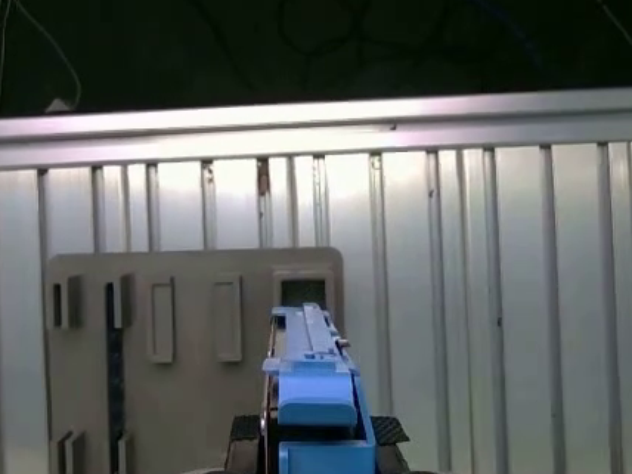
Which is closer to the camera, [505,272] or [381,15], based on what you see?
[505,272]

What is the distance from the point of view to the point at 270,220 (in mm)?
420

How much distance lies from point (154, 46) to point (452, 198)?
1.008 metres

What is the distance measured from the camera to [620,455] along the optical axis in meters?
0.430

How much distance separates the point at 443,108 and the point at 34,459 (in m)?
0.387

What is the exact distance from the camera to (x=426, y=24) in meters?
1.252

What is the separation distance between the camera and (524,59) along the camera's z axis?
1.263 meters

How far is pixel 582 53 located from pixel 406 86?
379 millimetres

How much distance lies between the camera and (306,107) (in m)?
0.416

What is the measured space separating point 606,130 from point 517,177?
7.0cm

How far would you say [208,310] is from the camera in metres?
0.407

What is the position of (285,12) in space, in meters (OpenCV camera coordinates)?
(-0.066, -0.483, 1.241)

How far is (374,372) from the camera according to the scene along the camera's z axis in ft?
1.386

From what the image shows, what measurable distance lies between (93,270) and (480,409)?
291 mm

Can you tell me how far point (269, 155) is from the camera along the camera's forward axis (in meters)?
0.417

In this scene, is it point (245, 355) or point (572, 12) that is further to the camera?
point (572, 12)

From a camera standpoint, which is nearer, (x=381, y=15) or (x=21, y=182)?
(x=21, y=182)

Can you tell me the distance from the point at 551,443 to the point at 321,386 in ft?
1.150

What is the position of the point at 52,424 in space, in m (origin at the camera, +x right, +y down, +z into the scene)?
(-0.188, 0.134, 0.409)

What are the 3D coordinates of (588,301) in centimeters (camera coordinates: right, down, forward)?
(19.2, 4.6, 42.8)

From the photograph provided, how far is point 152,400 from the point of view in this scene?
1.340 ft
